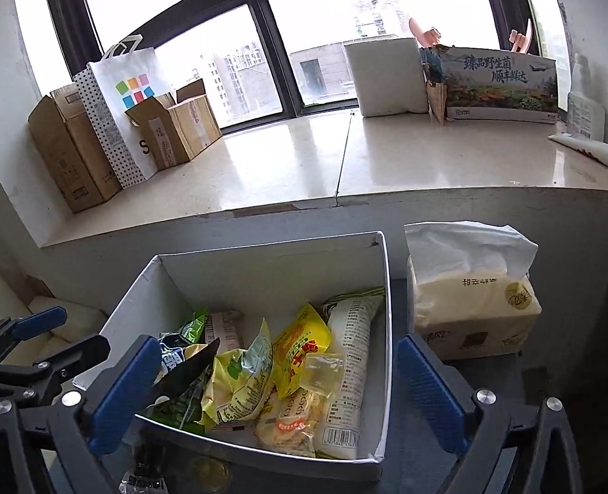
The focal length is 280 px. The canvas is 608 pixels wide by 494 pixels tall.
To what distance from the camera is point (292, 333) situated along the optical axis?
0.29m

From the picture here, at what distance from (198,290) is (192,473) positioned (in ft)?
0.78

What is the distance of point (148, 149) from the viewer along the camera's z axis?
689 millimetres

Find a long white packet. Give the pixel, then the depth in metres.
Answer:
(351, 352), 0.245 metres

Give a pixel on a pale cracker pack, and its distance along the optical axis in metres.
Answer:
(286, 426), 0.200 metres

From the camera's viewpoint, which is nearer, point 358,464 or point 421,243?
point 358,464

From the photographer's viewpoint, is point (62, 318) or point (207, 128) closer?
point (62, 318)

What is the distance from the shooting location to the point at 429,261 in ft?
0.80

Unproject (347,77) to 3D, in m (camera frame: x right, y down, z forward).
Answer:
(0.140, -0.499, 0.725)

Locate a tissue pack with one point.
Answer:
(471, 301)

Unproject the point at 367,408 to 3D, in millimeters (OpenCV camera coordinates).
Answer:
(64, 153, 234)

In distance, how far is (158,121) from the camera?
62.5 cm

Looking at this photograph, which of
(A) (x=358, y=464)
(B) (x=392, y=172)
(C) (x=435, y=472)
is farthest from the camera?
(B) (x=392, y=172)

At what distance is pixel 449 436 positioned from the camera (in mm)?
63

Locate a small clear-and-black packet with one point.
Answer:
(146,485)

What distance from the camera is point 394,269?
36.3cm

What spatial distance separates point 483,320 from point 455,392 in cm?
18.1

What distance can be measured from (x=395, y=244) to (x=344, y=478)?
0.27 meters

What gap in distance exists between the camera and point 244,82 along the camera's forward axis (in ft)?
2.56

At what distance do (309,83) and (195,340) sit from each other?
0.77 metres

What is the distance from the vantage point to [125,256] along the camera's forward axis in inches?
19.13
